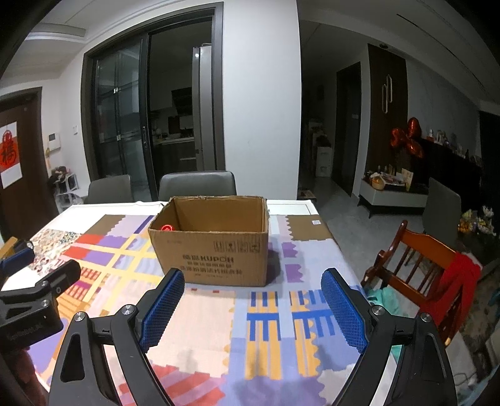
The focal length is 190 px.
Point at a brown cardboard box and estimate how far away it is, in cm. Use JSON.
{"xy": [217, 243], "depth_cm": 33.4}
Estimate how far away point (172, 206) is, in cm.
45.1
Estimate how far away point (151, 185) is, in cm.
168.0
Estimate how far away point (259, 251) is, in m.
0.341
